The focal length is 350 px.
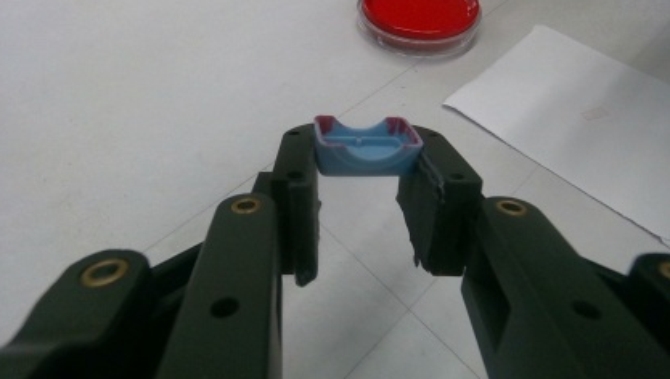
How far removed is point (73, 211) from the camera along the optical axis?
0.520 feet

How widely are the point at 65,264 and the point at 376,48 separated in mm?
200

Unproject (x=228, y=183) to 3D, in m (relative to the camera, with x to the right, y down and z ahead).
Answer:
(-0.051, -0.003, 0.167)

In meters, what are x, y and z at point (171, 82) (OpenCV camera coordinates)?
(-0.097, -0.063, 0.206)

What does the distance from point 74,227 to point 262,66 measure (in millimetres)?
131

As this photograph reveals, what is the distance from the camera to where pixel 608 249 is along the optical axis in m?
0.147

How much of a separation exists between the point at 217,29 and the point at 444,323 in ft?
0.738

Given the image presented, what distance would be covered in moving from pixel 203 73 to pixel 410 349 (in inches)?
7.38

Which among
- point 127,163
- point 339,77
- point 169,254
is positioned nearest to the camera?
point 169,254

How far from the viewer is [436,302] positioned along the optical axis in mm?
136

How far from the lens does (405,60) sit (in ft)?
0.709

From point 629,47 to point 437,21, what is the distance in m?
0.126

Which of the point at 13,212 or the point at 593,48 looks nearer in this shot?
the point at 13,212

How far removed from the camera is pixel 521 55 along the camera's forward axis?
8.57 inches

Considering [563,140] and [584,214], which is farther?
[563,140]

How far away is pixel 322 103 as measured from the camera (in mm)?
196

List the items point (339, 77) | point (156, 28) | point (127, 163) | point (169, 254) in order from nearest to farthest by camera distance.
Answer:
1. point (169, 254)
2. point (127, 163)
3. point (339, 77)
4. point (156, 28)

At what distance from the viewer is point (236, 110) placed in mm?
194

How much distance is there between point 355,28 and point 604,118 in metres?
0.158

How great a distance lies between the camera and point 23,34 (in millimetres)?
232

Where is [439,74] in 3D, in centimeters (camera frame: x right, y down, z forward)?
(6.3, -6.9, 20.9)

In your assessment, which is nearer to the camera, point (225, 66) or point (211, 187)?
point (211, 187)

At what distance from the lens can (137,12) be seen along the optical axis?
0.247m
